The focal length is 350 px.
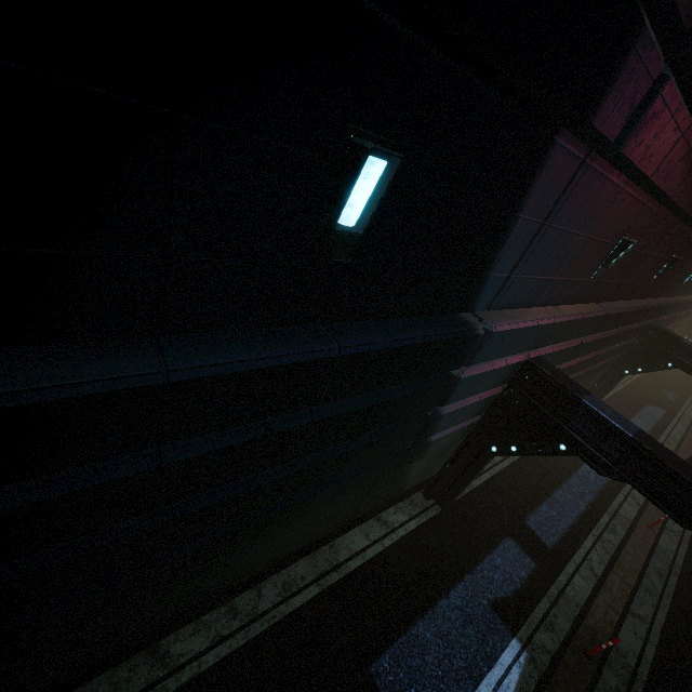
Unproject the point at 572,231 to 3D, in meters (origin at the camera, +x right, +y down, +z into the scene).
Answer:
(3.28, -1.65, 5.01)

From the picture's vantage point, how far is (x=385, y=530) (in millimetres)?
8461

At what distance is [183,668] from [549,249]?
8.47 meters

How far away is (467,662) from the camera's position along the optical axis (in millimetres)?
6809

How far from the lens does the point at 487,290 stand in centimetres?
465

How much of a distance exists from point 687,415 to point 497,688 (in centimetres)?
2329

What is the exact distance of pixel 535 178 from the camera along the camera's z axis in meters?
3.66

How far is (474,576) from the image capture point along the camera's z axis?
827 centimetres

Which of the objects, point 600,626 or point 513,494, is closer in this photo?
point 600,626

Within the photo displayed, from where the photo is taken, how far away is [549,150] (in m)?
3.49

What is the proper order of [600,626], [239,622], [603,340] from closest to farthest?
[239,622]
[600,626]
[603,340]

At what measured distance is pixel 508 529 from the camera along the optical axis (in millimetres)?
9742

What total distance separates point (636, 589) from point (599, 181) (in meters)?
11.3

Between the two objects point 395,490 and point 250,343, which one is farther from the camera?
point 395,490

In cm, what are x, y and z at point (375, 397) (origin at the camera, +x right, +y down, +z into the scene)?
(38, 66, 442)

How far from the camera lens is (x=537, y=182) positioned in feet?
12.2

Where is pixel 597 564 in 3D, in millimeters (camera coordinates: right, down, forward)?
(7118, 6200, 9797)

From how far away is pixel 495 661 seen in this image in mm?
6992

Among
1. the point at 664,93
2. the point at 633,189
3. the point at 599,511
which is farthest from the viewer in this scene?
the point at 599,511

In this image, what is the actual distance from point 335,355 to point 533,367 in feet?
18.1

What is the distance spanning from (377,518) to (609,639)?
236 inches

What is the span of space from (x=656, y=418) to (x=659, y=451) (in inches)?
719

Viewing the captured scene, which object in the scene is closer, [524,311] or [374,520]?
[524,311]
